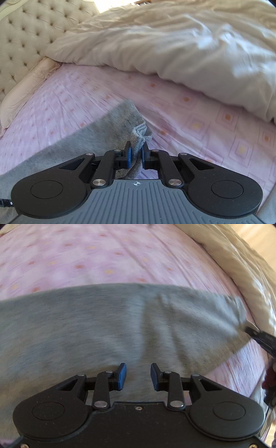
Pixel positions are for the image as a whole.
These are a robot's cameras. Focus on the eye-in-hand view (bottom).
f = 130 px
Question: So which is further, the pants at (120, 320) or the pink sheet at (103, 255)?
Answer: the pink sheet

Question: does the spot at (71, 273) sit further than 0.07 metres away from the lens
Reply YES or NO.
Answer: YES

